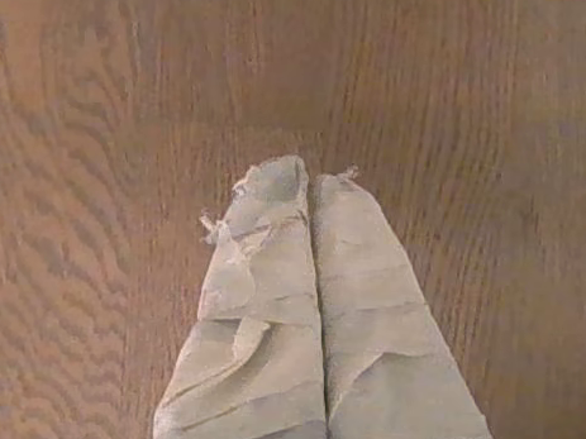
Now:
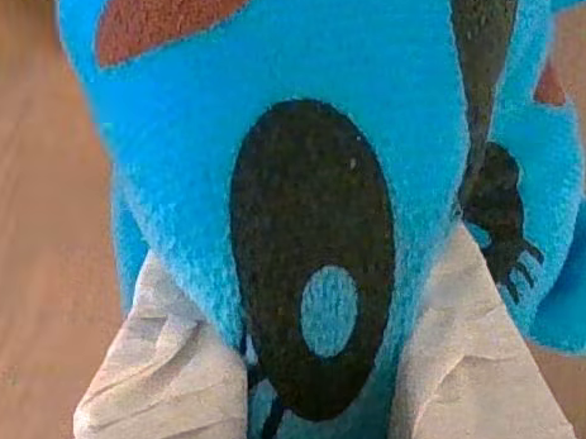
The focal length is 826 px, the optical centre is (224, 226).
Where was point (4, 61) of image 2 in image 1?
out of view
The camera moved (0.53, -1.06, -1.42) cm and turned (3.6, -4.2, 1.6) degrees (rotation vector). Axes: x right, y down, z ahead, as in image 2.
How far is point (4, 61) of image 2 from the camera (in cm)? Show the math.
Match in image 1: out of view, so can't triangulate
Estimated depth ≈ 61.0 cm
